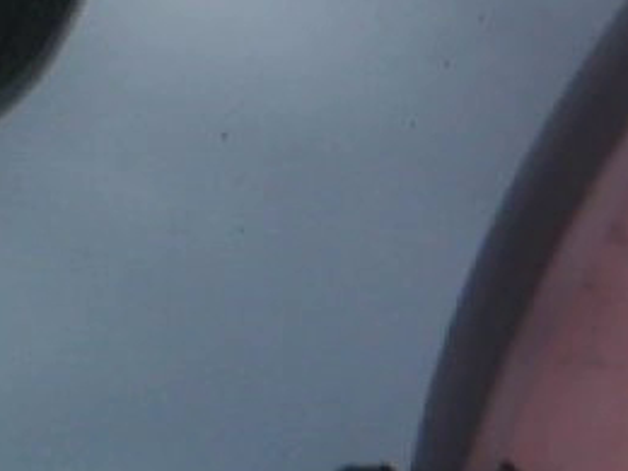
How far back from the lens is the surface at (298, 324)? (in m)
Approximately 0.275 meters
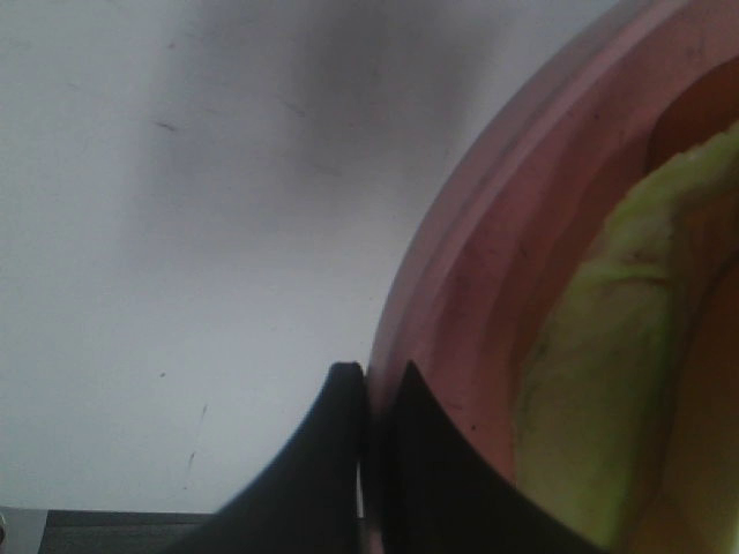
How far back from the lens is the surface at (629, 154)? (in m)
Approximately 0.120 meters
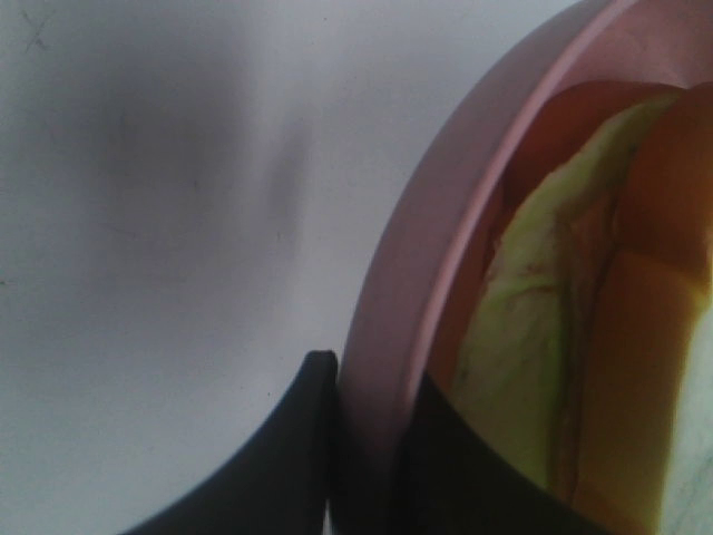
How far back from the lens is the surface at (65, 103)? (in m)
Approximately 0.195 meters
